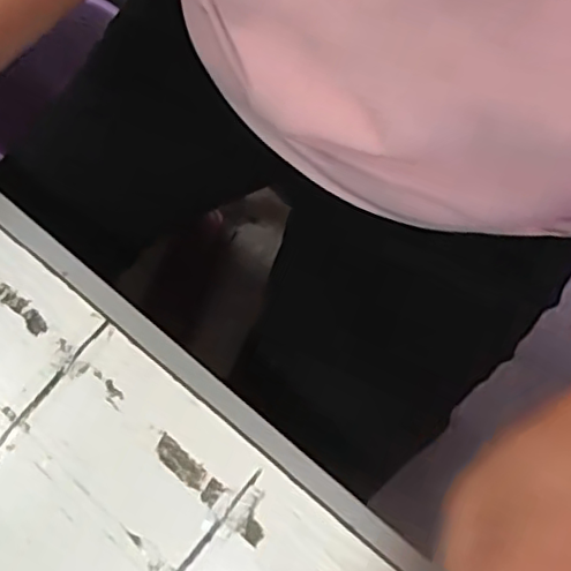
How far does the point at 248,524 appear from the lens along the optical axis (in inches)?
15.18

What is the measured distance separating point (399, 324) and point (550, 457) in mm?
207

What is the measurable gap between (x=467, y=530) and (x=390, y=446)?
0.192m

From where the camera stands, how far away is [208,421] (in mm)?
393

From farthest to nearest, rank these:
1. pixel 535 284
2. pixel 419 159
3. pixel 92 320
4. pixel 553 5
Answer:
pixel 535 284
pixel 92 320
pixel 419 159
pixel 553 5

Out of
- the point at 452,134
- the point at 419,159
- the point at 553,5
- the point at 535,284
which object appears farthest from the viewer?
the point at 535,284

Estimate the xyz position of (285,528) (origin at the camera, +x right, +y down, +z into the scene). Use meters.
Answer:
(-0.003, 0.124, 0.388)

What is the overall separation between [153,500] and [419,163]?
0.223m

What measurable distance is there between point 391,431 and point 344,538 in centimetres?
15.6

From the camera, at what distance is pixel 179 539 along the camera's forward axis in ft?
1.248

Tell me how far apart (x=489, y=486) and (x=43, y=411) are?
0.741 feet

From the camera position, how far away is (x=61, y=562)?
0.372 meters

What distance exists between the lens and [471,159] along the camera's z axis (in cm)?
34.2

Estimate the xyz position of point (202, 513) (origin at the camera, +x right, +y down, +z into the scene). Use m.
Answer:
(-0.046, 0.118, 0.384)

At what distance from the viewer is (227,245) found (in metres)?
1.118

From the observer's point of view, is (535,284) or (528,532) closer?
(528,532)

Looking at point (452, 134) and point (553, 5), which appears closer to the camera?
point (553, 5)

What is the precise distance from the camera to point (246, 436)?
395mm

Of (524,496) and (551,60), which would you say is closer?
(551,60)

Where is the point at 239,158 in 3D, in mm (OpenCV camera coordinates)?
(-40, -110, 592)

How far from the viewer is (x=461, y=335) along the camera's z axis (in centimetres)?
53.9

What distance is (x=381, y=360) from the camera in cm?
54.3
